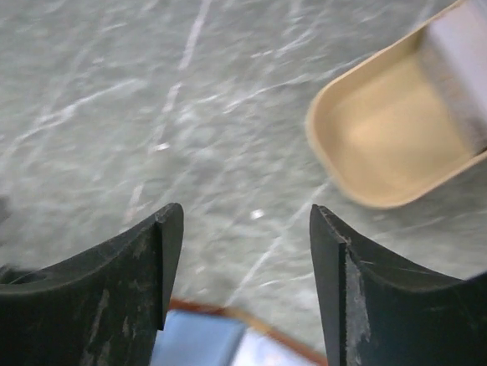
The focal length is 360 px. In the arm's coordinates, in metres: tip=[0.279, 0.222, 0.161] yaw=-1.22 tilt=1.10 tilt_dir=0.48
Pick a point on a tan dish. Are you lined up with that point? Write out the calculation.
Tan dish: pixel (389, 145)
Where the gripper would land, going straight down: (298, 230)
Error right in the image ≈ 0.074 m
Error up in the image ≈ 0.066 m
Image right, in the arm's axes = (cos(yaw), sin(yaw)) = (cos(-1.22), sin(-1.22)) = (0.344, -0.939)
Image up, in the arm's axes = (-sin(yaw), cos(yaw)) = (0.939, 0.344)
Move = error right × image right + error up × image up = 0.074 × (0.344, -0.939) + 0.066 × (0.939, 0.344) = (0.087, -0.047) m
Target = tip + move = (0.279, 0.222) + (0.087, -0.047) = (0.366, 0.175) m
Length of the move = √(0.087² + (-0.047)²) = 0.099 m
Lined up (within 0.02 m)? 0.099 ≥ 0.02, so no
